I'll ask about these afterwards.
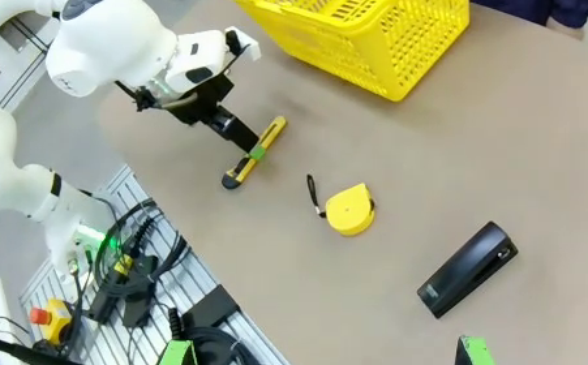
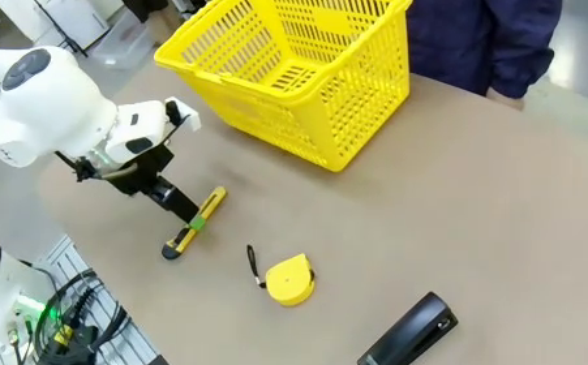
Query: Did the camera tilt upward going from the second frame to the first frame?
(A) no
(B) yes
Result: (A) no
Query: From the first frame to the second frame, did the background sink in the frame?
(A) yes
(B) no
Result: (A) yes
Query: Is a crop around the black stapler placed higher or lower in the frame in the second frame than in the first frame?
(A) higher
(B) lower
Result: (B) lower
